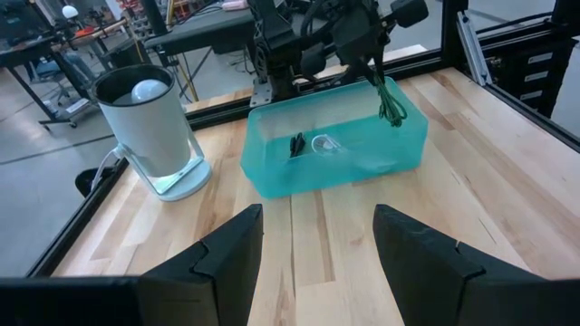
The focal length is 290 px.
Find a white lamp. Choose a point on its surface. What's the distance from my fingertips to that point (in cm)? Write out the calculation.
Where the fingertips would meet: at (320, 218), depth: about 11.0 cm
White lamp: at (133, 91), depth: about 49.6 cm
Ahead = object depth - fingertip depth = 49.6 - 11.0 = 38.6 cm
Right of the fingertips: about -28.1 cm
Down from the fingertips: about -14.9 cm
Total distance = sqrt(ahead^2 + right^2 + down^2) = sqrt(38.6^2 + (-28.1)^2 + (-14.9)^2) = 50.0 cm
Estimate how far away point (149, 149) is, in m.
0.517
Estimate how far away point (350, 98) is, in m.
0.608
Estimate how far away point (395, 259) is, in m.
0.088
